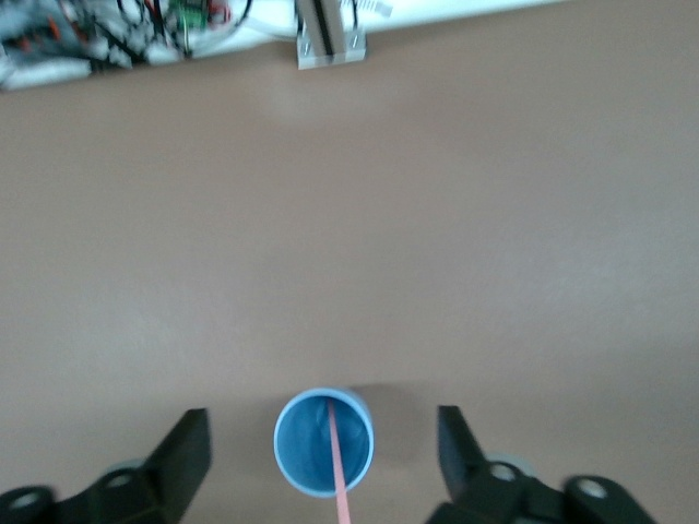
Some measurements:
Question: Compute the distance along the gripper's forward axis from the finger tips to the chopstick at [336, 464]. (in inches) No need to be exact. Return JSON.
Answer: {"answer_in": 6}

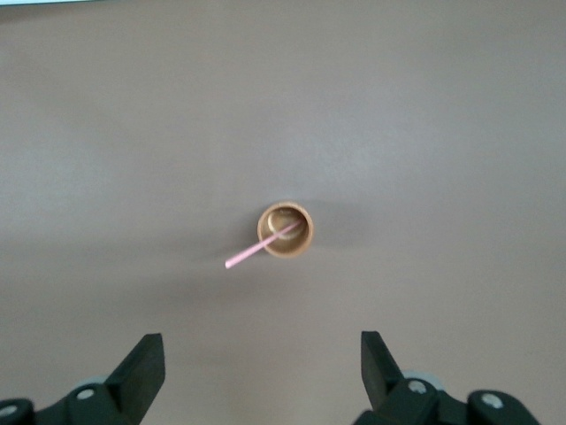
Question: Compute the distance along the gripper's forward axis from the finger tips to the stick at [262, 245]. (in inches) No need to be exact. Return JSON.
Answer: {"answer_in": 13}

